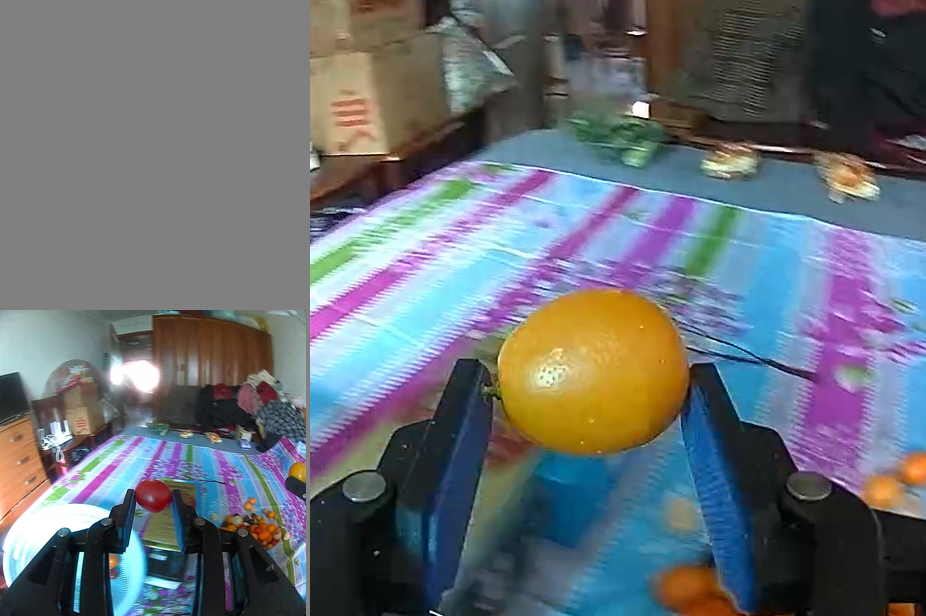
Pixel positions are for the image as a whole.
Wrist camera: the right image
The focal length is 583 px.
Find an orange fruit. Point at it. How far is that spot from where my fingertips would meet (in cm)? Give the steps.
Where the fingertips would meet: at (591, 390), depth ≈ 12.9 cm
Orange fruit: at (594, 372), depth ≈ 10.3 cm
Ahead = object depth − fingertip depth = 10.3 − 12.9 = -2.6 cm
Right of the fingertips ≈ 0.0 cm
Down from the fingertips ≈ -1.1 cm
Total distance = √(ahead² + right² + down²) = √((-2.6)² + 0.0² + (-1.1)²) = 2.8 cm
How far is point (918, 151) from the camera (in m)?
1.446
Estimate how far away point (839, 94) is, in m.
1.488
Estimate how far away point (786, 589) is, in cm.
6.2
